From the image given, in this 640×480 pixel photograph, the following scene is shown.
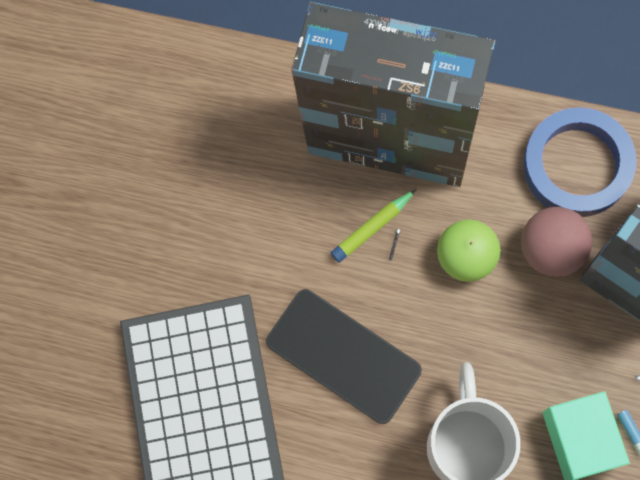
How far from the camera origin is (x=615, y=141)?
41.89 inches

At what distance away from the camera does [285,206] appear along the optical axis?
1.092 meters

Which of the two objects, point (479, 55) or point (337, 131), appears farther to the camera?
point (337, 131)

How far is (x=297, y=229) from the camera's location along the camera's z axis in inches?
42.73

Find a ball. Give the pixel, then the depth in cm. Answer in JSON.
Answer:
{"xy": [556, 241], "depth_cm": 100.0}

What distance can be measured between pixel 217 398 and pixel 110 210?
0.226m

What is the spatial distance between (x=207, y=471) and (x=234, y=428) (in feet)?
0.155

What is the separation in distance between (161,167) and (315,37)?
0.920 ft

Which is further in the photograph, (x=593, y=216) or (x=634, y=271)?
(x=593, y=216)

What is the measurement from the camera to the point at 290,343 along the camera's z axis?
1.049 metres

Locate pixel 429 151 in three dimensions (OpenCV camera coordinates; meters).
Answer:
(0.102, -0.082, 1.004)

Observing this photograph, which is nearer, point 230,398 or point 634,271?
point 634,271

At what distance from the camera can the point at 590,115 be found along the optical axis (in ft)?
3.517

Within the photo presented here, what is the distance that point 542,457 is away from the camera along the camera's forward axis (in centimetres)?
101.8

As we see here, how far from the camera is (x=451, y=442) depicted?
3.352ft

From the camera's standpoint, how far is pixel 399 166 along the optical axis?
106.9 cm

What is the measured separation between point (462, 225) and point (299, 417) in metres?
0.242

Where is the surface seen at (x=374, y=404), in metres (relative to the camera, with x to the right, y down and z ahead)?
(0.052, 0.157, 1.030)
